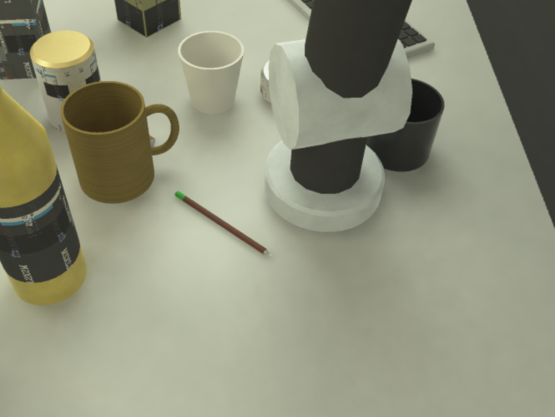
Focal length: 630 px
(1) How far does the camera sit from the can located at (63,68)?
Solution: Looks like 71.3 cm.
(2) Report the point-to-point distance between the can located at (63,68) and the bottle located at (9,172).
Solution: Around 26.1 cm.
(3) Estimate how far from the lens the point at (522,180) is.
Solution: Around 77.6 cm.
(4) the camera and the cup located at (211,82) more than 40 cm apart? (yes/no)
Solution: Yes
